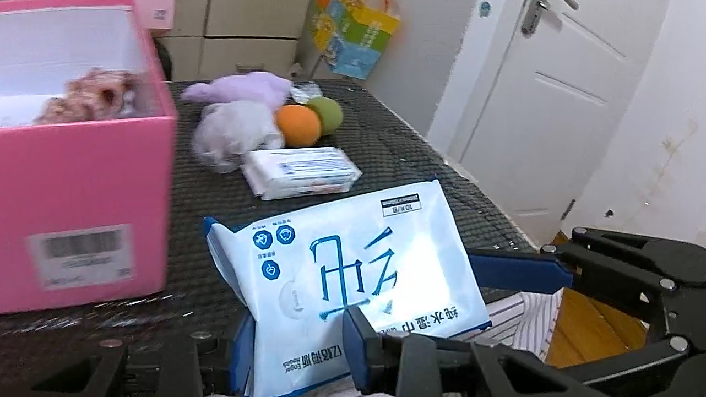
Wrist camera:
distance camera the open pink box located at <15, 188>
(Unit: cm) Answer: 14.0
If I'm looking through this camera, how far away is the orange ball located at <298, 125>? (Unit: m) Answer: 0.372
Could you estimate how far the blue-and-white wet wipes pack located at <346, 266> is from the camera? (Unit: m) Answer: 0.169
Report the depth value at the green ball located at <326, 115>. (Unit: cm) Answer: 39.3
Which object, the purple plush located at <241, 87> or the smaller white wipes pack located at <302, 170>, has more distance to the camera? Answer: purple plush
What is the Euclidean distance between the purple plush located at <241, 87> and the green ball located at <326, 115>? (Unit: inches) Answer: 3.5
